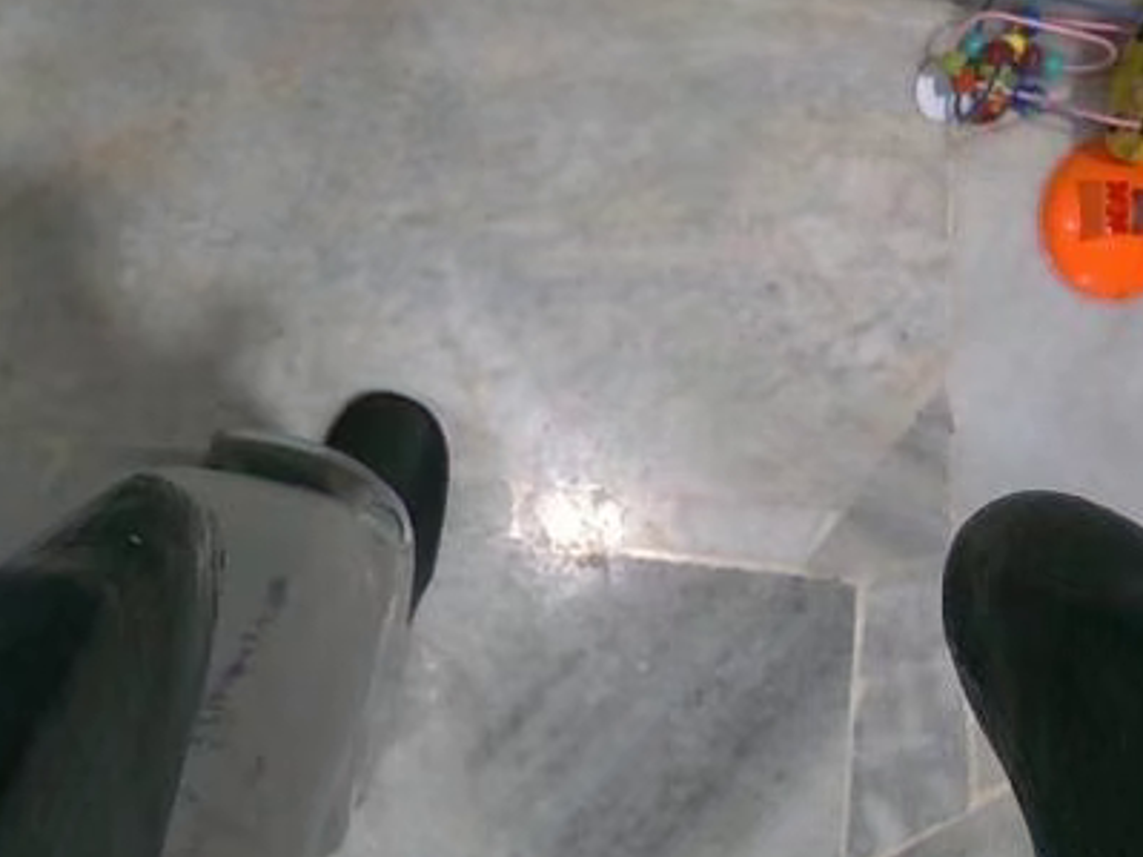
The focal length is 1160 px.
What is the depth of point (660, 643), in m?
0.644
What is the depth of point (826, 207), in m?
0.641
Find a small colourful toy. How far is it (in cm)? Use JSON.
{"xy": [1029, 50], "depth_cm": 63.2}
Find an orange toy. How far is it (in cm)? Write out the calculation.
Pixel: (1118, 222)
Edge pixels: (1124, 161), (1124, 296)
Apparent size = 296 - 161 = 135 px
Actual size ≈ 7.4 cm
Distance = focal length * actual size / apparent size = 1160 * 7.4 / 135 = 63.6 cm
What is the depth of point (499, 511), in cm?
63.5
